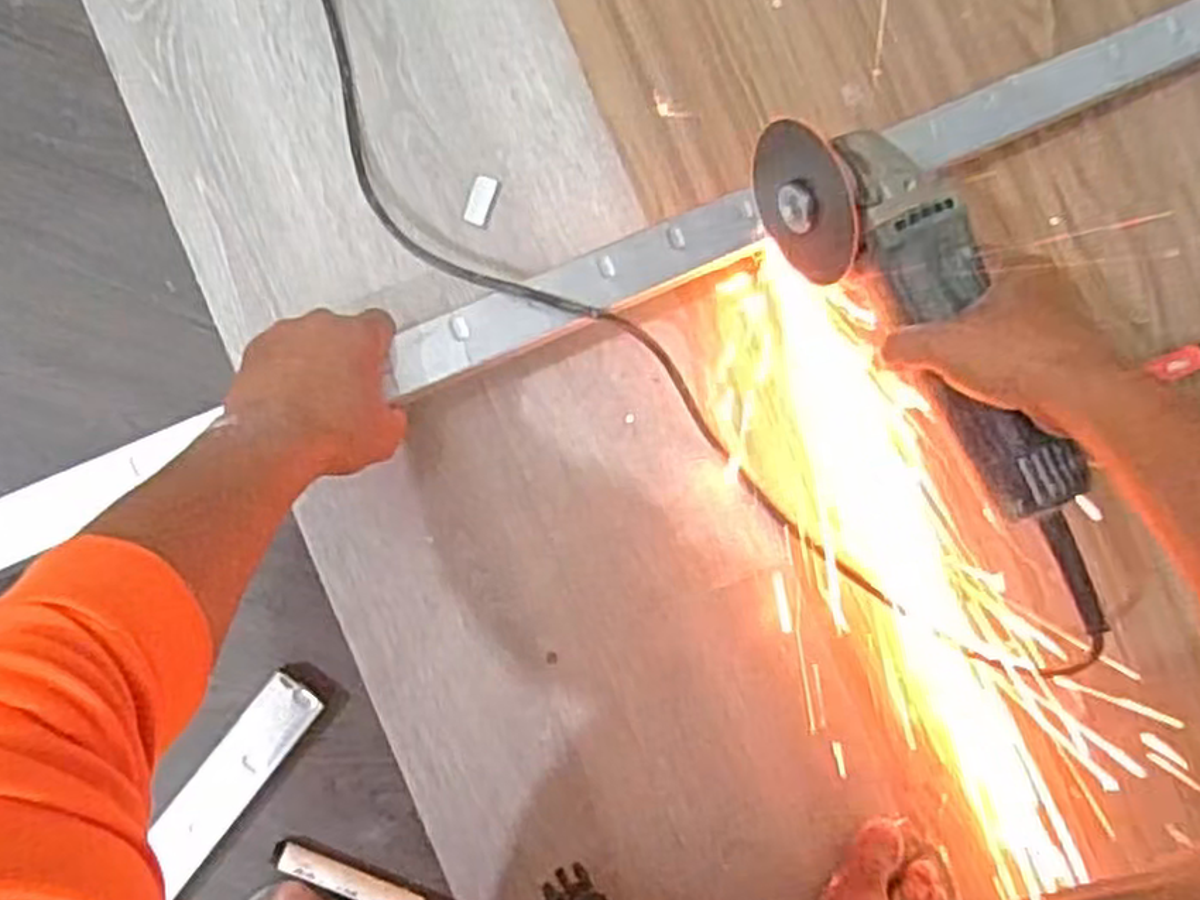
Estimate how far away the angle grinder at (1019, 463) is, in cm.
56.0
